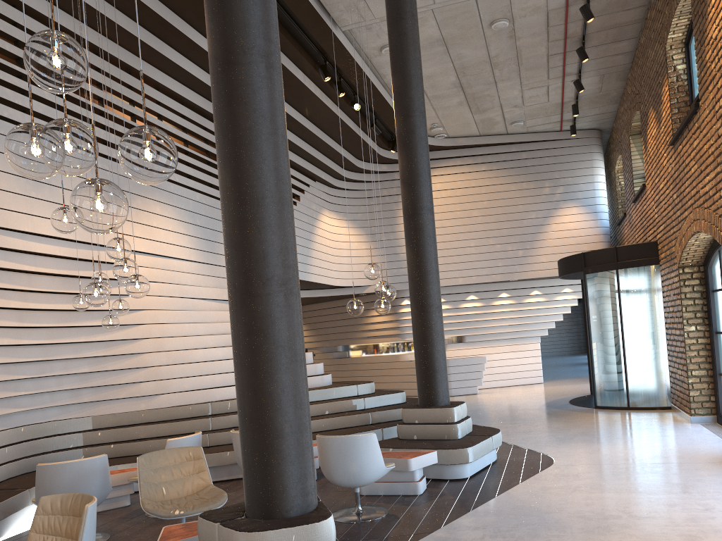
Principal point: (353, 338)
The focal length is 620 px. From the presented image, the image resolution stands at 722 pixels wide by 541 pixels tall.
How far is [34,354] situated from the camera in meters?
6.76

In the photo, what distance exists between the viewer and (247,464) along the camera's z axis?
3.13 meters

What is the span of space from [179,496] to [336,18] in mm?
6764

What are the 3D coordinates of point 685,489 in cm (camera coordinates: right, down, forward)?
(293, 134, 548)

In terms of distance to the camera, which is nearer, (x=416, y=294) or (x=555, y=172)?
(x=416, y=294)

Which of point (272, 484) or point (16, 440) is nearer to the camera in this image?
point (272, 484)

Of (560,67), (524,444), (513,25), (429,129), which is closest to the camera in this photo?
(524,444)

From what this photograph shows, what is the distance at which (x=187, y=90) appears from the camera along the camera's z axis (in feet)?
29.4

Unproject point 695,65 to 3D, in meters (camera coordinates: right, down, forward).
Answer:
(4.43, -3.54, 8.06)

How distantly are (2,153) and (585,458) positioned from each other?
6848mm

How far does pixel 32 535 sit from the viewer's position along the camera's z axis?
377 centimetres

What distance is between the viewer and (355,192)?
1520 cm

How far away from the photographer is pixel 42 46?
1.70 m

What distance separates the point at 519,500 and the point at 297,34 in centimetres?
722

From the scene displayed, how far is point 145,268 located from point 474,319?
10031 mm

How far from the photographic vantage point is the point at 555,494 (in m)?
5.69

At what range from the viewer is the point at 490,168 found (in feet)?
49.3

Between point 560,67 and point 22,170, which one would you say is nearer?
point 22,170

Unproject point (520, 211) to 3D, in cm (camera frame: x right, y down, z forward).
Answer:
(403, -305, 1501)

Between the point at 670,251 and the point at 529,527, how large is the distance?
20.3ft

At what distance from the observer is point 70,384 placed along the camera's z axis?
731 cm

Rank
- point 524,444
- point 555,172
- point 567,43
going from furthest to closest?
point 555,172, point 567,43, point 524,444

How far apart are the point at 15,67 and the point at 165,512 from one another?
4661mm
